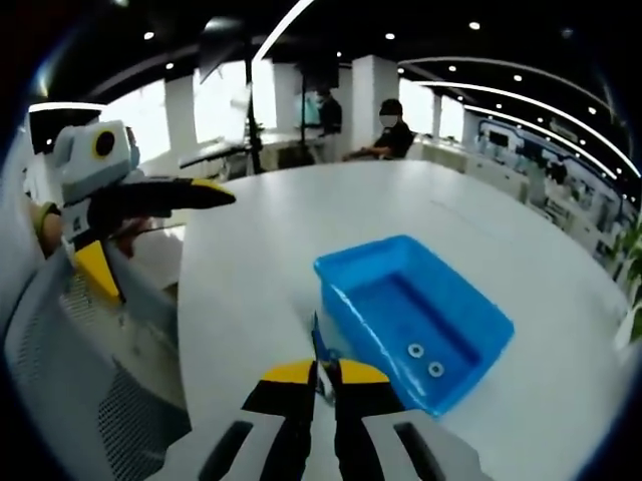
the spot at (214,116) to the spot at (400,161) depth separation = 186.6 cm
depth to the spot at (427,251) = 20.9 cm
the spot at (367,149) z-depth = 190.8 cm
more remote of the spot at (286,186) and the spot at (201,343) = The spot at (286,186)
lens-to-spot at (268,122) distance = 323.1 cm
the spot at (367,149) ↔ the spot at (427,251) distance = 203.4 cm
